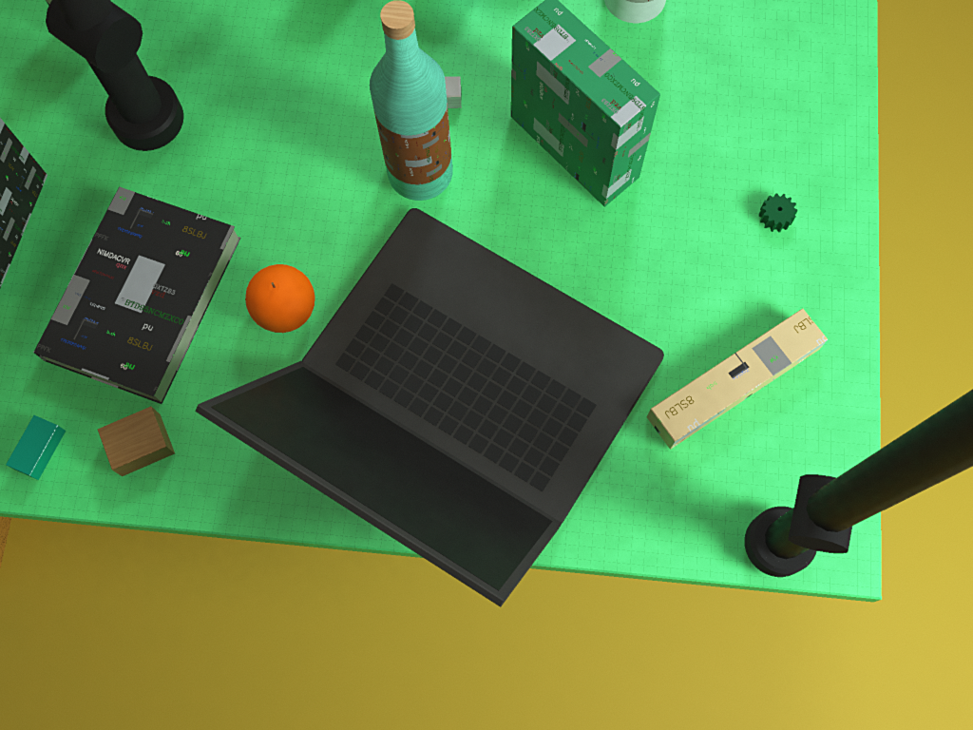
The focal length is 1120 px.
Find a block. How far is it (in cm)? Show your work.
Pixel: (35, 447)
Edge pixels: (21, 472), (50, 422)
Size in the image = √((50 − 21)² + (472 − 422)²) = 58 px
Real size ≈ 5.9 cm
Depth = focal length × real size ÷ size in the image = 1120 × 5.9 ÷ 58 = 113.9 cm
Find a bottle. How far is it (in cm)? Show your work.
Pixel: (410, 109)
Edge pixels: (373, 103), (446, 97)
Size in the image = √((446 − 373)² + (103 − 97)²) = 73 px
Real size ≈ 7.3 cm
Depth = focal length × real size ÷ size in the image = 1120 × 7.3 ÷ 73 = 112.0 cm
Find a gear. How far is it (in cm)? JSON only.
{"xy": [777, 212], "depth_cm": 125.4}
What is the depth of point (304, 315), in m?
1.201
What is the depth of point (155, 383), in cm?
119.1
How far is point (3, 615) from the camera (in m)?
2.009
